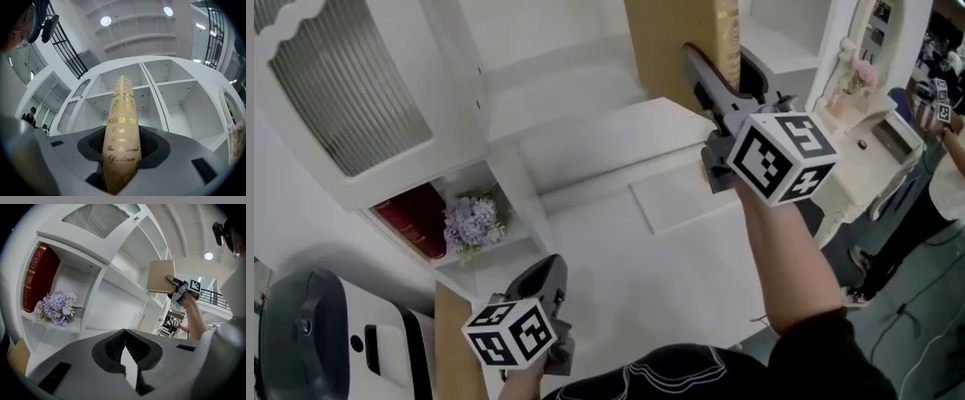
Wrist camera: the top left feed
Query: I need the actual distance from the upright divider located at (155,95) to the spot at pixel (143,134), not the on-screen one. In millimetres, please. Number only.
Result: 174
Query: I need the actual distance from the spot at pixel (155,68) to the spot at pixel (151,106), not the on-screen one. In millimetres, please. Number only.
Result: 386
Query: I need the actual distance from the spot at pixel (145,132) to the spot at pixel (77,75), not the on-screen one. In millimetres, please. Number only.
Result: 2555
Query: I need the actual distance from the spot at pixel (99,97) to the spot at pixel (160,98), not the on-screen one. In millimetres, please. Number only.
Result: 310
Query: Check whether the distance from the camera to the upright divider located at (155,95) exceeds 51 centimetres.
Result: No
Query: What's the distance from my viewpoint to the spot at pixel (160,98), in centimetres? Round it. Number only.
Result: 20
